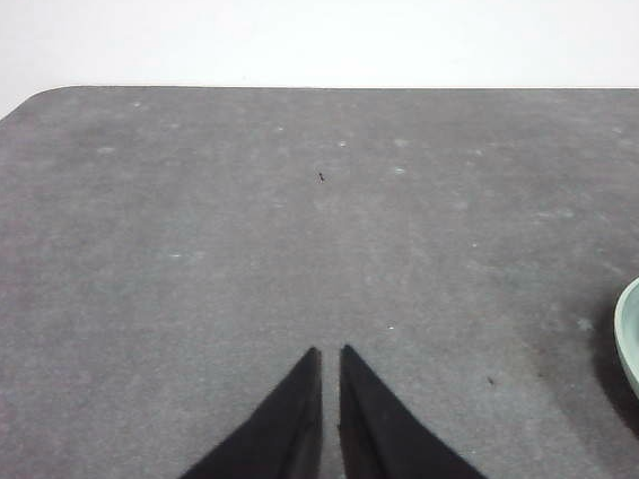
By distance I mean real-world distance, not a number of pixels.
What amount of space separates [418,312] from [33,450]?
0.21m

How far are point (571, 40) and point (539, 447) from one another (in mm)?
643

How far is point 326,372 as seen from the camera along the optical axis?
10.91 inches

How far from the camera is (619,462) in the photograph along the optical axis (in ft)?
0.77

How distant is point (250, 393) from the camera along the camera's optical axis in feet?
0.87

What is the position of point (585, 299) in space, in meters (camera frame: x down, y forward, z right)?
(0.039, 0.332, 0.173)

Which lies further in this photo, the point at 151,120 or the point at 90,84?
the point at 90,84

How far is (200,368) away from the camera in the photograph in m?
0.28

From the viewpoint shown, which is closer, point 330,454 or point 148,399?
point 330,454

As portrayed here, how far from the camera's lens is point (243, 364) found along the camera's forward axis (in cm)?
28.1

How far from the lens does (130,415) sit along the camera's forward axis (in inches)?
9.95

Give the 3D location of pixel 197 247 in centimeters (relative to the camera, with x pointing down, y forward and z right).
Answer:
(0.6, 37.5, -8.9)

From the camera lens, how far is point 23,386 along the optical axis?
0.27m

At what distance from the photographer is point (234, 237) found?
15.22 inches

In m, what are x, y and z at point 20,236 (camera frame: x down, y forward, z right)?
(-0.002, 0.382, -0.218)

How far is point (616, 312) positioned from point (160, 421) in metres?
0.24

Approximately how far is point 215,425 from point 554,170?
41.1 centimetres

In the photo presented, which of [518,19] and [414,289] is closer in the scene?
[414,289]

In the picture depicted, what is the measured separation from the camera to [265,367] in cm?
28.0

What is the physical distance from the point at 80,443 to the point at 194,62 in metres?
0.55

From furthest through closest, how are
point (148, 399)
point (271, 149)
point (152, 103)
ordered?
point (152, 103) > point (271, 149) > point (148, 399)

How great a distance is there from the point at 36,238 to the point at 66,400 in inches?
6.54

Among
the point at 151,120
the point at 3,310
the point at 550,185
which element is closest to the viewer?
the point at 3,310
